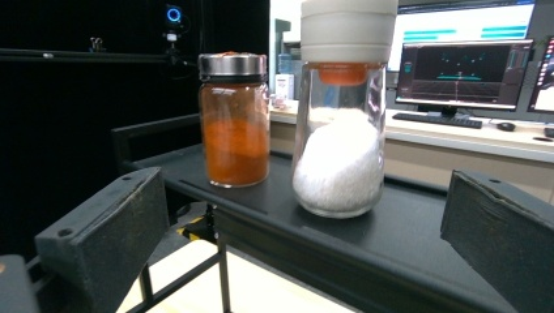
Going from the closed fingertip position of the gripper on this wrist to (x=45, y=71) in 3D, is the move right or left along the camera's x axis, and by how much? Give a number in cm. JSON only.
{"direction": "left", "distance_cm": 80.9}

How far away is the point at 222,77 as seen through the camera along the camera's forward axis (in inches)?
8.59

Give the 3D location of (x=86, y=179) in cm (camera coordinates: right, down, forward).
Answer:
(-77.8, 9.5, 115.7)

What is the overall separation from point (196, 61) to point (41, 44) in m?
0.566

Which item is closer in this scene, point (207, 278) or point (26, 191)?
point (207, 278)

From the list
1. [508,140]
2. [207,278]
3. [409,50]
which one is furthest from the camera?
[409,50]

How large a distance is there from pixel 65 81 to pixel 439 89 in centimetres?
176.5

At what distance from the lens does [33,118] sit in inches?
38.43

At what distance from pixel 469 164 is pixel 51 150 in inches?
67.74

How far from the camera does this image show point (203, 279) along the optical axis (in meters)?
0.541

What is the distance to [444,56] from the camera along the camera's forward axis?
154.1 cm

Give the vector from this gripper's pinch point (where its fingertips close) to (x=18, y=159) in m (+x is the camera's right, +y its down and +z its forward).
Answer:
(-0.895, 0.005, 0.857)

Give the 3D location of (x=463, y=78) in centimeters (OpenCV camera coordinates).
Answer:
(100.3, -41.7, 151.7)

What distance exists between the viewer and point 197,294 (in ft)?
1.661

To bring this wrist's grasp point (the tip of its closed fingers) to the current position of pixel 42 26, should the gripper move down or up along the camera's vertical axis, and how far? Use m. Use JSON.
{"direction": "up", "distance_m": 0.440}

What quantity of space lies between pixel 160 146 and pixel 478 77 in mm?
1674

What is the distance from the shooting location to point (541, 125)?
1444mm

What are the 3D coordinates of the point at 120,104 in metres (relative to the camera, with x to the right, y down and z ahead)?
(-0.662, -0.219, 1.201)

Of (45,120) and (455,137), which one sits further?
(455,137)

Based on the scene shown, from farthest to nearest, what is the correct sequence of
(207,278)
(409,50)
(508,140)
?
(409,50) → (508,140) → (207,278)

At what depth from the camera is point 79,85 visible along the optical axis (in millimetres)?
1062

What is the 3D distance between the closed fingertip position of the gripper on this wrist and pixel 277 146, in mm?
1728

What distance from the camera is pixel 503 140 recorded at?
3.961 feet

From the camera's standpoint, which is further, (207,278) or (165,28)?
(165,28)

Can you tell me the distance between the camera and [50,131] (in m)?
1.022

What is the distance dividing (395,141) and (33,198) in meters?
1.549

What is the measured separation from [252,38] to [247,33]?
1.23 inches
